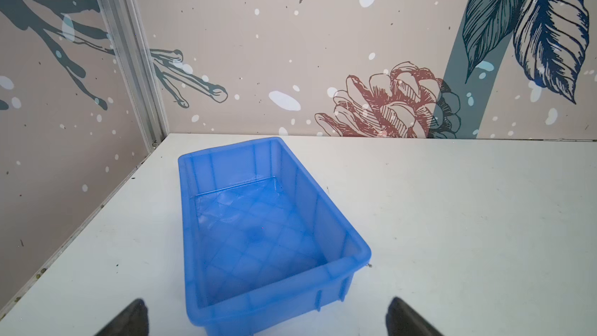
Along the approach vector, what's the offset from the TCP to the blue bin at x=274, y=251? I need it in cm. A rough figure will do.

12cm

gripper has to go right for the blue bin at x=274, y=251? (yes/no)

yes

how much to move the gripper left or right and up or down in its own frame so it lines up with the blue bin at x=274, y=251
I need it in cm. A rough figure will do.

right 1cm / down 9cm

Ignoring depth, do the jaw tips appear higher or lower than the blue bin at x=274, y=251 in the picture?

lower

